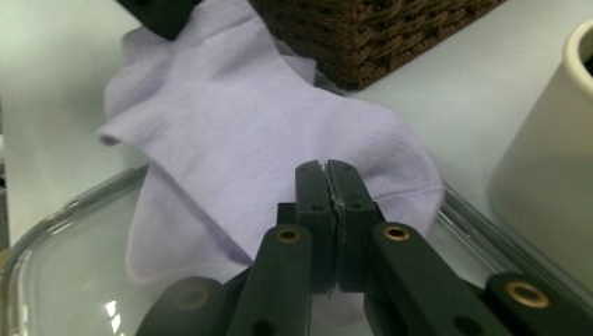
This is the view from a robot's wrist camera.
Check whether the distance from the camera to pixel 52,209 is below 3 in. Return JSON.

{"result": false}

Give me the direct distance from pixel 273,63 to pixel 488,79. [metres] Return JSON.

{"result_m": 0.134}

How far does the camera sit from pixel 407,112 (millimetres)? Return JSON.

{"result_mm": 177}

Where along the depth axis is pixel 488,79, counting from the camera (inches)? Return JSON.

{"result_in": 7.3}

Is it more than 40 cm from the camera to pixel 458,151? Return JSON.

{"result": false}

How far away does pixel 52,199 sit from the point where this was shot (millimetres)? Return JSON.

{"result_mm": 173}

